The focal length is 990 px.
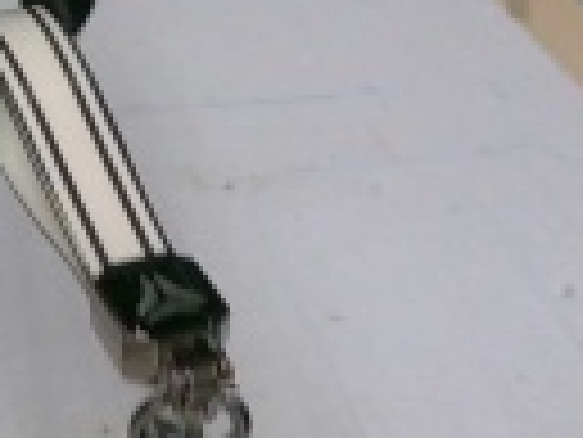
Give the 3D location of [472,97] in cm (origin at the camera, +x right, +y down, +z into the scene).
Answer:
(8.7, -6.1, 53.7)

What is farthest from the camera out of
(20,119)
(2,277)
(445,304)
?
(445,304)

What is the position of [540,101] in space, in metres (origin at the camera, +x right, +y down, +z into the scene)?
(0.120, -0.058, 0.544)

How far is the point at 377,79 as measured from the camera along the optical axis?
53.3 cm

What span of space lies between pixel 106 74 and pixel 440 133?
164 mm

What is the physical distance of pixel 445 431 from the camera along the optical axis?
359 mm

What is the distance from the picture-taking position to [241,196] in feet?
1.43

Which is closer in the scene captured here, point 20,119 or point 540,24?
point 20,119

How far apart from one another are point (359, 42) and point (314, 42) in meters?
0.03

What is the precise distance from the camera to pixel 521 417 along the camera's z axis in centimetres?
37.3

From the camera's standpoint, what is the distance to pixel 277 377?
361mm

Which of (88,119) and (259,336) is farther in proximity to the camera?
(259,336)

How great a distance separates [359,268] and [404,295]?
21mm

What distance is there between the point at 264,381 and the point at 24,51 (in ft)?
0.70

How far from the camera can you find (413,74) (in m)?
0.54

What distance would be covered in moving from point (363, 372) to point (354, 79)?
0.20 metres

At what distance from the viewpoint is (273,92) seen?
1.655ft

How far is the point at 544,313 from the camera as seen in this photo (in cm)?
41.9

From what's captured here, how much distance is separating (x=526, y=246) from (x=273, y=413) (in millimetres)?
155

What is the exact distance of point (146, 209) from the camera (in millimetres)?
157

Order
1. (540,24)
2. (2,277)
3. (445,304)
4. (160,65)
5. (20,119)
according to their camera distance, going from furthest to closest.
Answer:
(540,24) → (160,65) → (445,304) → (2,277) → (20,119)

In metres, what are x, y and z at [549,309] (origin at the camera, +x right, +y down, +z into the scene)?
(0.099, 0.037, 0.422)
